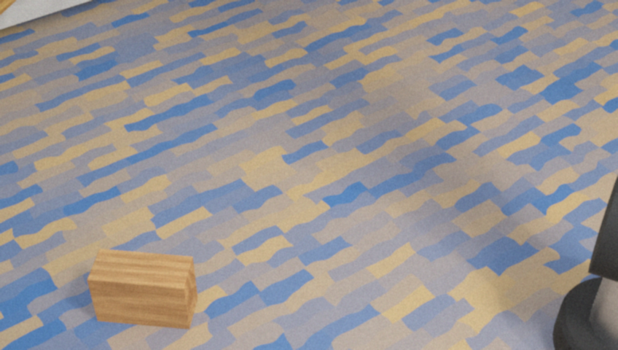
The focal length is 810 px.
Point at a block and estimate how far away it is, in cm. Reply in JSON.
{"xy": [143, 288], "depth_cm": 67.5}
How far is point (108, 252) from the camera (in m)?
0.70
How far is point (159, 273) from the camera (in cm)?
68.1
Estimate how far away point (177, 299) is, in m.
0.68
